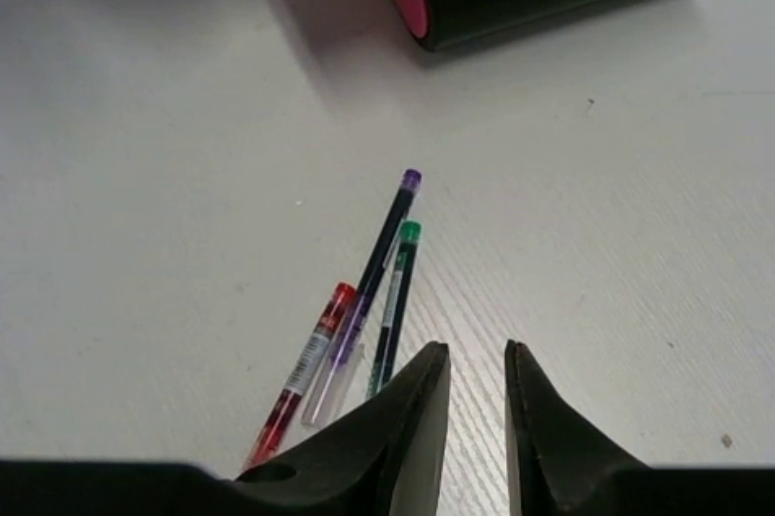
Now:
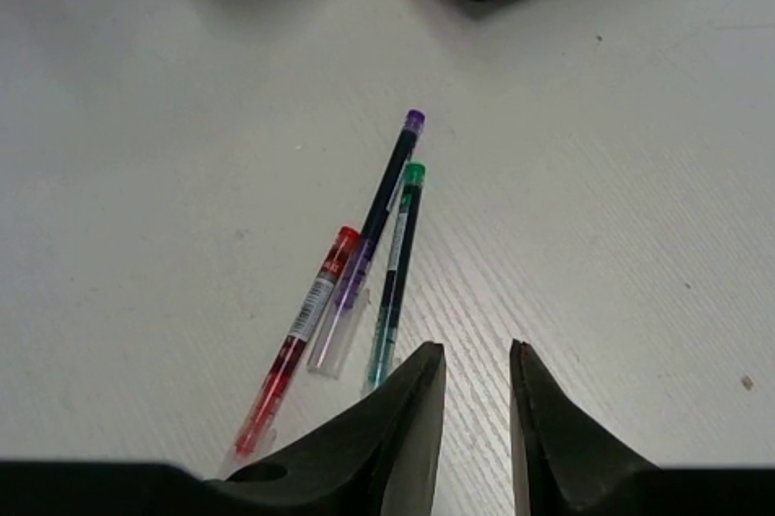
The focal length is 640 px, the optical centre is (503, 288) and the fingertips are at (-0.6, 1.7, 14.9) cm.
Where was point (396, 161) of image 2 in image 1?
[393, 219]
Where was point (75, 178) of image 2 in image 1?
[78, 228]
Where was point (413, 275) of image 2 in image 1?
[407, 331]
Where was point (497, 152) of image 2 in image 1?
[489, 210]
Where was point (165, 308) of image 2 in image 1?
[164, 359]
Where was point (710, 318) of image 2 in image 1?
[692, 377]
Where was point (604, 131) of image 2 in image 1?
[593, 191]
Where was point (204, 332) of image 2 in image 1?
[202, 385]
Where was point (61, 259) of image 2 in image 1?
[62, 308]
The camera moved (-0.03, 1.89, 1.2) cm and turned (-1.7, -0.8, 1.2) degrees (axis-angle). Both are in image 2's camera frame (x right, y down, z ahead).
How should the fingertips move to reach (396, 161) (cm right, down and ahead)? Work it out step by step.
In image 1: (393, 219)
Lens distortion: small
Without the rotation = (393, 219) rotated by (1.7, 0.8, -1.2) degrees = (400, 202)
Shift in y = 202 - 161 = 41 px
Pixels from centre = 202 - 288 = -86 px
Depth = (focal length × move down - pixels from centre × move ahead) / shift = (640 × 1.89 - (-86) × 1.2) / 41 = (1209.6 - (-103.2)) / 41 = 1312.8 / 41 = 32.0 cm
Right of the camera = (x - centre x) × depth / focal length = (396 - 503) × 32.0 / 640 = -5.3 cm
Down from the camera = (y - centre y) × depth / focal length = (161 - 288) × 32.0 / 640 = -6.3 cm
From the fingertips = (right, down, depth) - fingertips = (-5.3, -6.3, 32.0) - (-0.6, 1.7, 14.9) = (-4.7, -8.0, 17.1) cm
Would the fingertips close on that exact spot? no
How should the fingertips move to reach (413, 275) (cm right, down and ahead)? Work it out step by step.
In image 1: (407, 331)
Lens distortion: small
Without the rotation = (407, 331) rotated by (1.7, 0.8, -1.2) degrees = (417, 314)
Shift in y = 314 - 275 = 39 px
Pixels from centre = 314 - 288 = 26 px
Depth = (focal length × move down - pixels from centre × move ahead) / shift = (640 × 1.89 - 26 × 1.2) / 39 = (1209.6 - 31.2) / 39 = 1178.4 / 39 = 30.2 cm
Right of the camera = (x - centre x) × depth / focal length = (413 - 503) × 30.2 / 640 = -4.2 cm
Down from the camera = (y - centre y) × depth / focal length = (275 - 288) × 30.2 / 640 = -0.6 cm
From the fingertips = (right, down, depth) - fingertips = (-4.2, -0.6, 30.2) - (-0.6, 1.7, 14.9) = (-3.6, -2.3, 15.3) cm
Would the fingertips close on that exact spot? no
